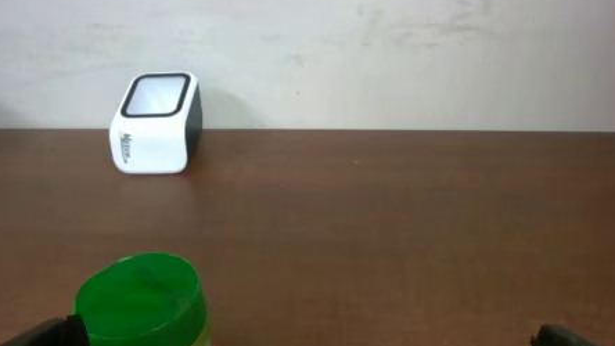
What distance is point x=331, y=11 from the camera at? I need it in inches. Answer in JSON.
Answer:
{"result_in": 22.0}
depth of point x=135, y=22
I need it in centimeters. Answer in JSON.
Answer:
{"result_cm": 59.1}
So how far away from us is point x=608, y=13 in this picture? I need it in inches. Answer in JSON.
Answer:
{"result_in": 20.9}
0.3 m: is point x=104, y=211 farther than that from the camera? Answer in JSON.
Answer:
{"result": true}
